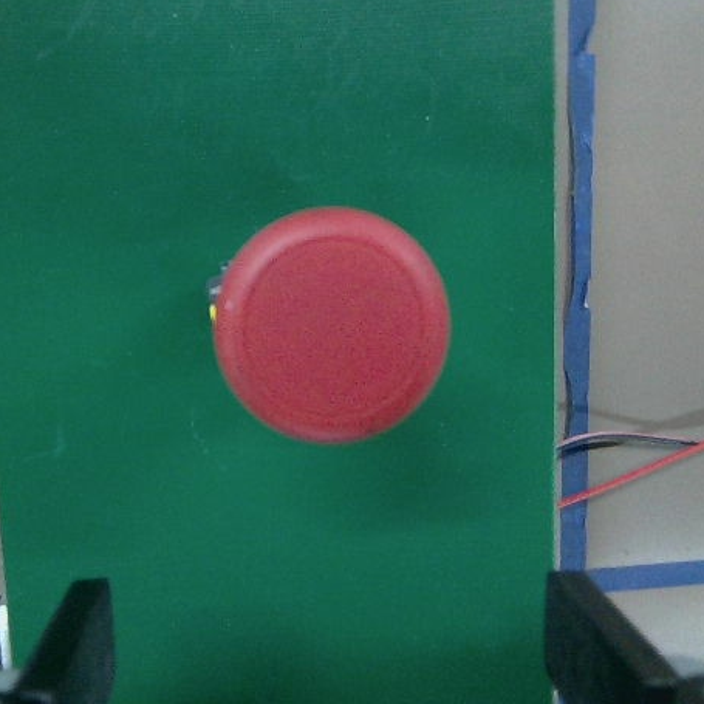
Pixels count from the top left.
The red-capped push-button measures five centimetres across.
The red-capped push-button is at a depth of fourteen centimetres.
